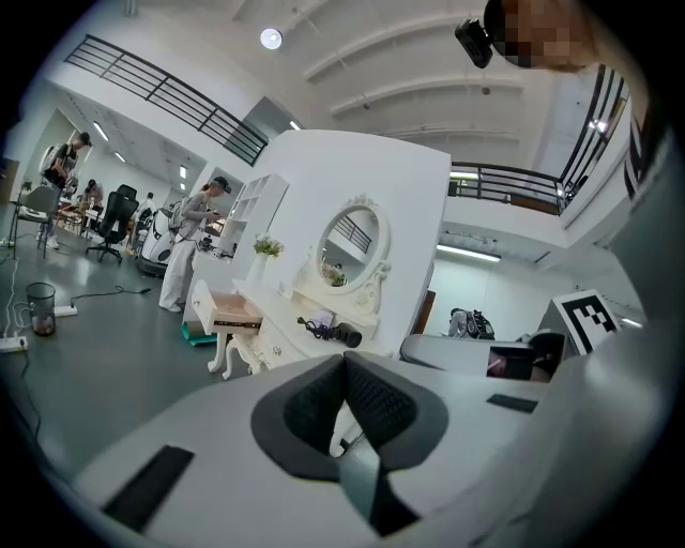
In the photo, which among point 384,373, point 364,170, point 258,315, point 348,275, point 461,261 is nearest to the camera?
point 384,373

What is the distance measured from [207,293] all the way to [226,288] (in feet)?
3.611

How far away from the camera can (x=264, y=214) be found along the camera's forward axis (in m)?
1.666

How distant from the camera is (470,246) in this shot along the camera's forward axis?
2.497 m

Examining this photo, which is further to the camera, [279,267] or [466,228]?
[466,228]

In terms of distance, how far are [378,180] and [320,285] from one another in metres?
0.854

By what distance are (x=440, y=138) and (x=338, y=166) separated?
4.475 meters

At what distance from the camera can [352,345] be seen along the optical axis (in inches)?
23.46

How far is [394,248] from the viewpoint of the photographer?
87.8 centimetres

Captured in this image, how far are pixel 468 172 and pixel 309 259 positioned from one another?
315.5cm

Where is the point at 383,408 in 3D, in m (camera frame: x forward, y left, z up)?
(0.070, -0.024, -0.075)

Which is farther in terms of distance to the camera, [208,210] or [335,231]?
[208,210]

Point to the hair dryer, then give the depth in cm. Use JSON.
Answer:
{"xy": [345, 336], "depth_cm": 60.5}

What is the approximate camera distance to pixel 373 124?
3769 millimetres

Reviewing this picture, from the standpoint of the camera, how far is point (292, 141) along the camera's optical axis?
2264 millimetres

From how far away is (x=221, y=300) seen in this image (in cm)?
79.4

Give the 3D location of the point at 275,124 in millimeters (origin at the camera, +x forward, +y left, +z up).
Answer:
(3347, 1748, 3969)

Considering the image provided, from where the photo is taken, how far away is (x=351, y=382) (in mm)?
97

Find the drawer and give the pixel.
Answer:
[236,314]
